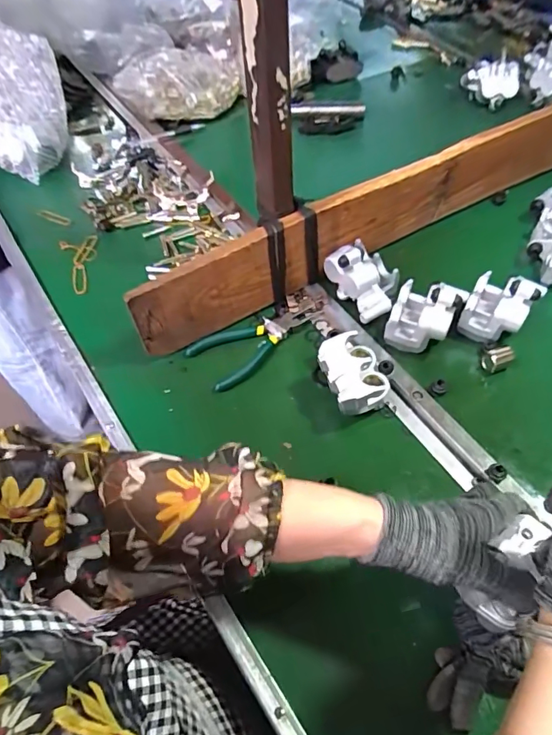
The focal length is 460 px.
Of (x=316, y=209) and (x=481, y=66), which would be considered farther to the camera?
(x=481, y=66)

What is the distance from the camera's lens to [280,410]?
0.501 m

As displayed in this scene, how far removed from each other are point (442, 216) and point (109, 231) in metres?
0.463

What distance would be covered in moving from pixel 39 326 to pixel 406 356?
790 mm

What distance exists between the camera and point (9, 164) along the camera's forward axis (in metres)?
0.801

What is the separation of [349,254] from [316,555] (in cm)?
35.9

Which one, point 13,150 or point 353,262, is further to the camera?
point 13,150

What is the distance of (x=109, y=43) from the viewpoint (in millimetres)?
948

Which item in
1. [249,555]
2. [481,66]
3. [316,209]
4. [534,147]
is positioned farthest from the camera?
[481,66]

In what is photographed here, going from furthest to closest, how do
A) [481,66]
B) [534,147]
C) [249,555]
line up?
[481,66], [534,147], [249,555]

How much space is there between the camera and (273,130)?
49.2 cm

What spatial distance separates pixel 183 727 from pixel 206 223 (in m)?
0.619

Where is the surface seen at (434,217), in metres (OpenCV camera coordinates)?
(0.226, -0.192, 0.672)

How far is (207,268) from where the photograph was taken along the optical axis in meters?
0.508

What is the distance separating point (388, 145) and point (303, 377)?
0.578m

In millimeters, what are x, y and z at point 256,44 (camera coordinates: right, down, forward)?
(-9, -249, 444)

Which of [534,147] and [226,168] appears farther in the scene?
[226,168]

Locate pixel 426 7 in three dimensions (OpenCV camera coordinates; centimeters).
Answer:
(36.3, -78.5, 122.7)

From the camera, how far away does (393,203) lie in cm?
61.0

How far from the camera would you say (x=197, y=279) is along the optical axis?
20.08 inches

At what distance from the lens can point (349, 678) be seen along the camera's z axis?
32.6 centimetres

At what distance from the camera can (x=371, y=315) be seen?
1.801 ft

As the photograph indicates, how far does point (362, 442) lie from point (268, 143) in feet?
1.005
